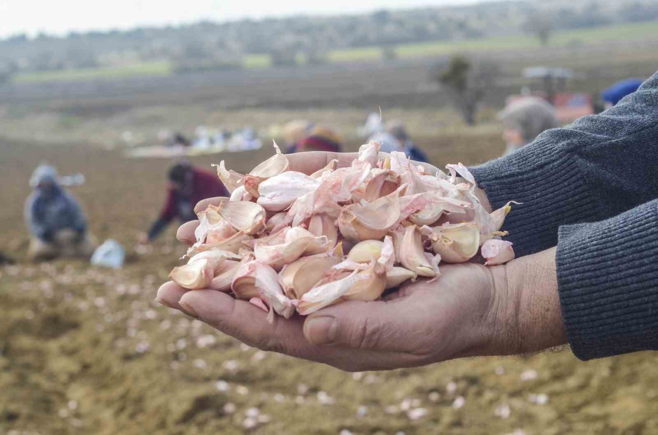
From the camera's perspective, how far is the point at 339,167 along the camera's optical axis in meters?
2.16

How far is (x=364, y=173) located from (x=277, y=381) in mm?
2632

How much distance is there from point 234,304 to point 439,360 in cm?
50

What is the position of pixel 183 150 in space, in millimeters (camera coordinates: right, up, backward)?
(-1755, 814, -8531)

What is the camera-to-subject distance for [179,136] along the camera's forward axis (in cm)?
807

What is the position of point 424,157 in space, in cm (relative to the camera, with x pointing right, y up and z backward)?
(74, 47, -552)

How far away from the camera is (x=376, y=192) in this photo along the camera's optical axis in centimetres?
190

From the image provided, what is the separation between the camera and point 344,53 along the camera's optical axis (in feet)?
230

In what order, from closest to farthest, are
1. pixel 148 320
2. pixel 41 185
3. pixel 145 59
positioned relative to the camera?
1. pixel 148 320
2. pixel 41 185
3. pixel 145 59

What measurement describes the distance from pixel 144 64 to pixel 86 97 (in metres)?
34.2

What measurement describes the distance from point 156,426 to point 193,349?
3.26 feet

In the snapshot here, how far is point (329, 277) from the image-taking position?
1.67 meters

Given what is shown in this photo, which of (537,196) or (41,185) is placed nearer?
(537,196)

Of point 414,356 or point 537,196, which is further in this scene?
point 537,196

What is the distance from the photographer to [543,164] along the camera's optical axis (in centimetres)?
205

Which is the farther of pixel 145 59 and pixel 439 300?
pixel 145 59

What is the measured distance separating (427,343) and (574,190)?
2.39 ft

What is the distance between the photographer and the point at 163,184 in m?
13.3

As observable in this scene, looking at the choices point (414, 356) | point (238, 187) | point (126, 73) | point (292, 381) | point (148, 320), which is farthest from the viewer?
point (126, 73)

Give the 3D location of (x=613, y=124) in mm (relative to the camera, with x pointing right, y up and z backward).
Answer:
(827, 271, -2055)

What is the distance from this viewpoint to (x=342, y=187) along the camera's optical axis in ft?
6.08

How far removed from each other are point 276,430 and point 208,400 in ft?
1.76

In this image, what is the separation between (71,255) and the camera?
8164mm
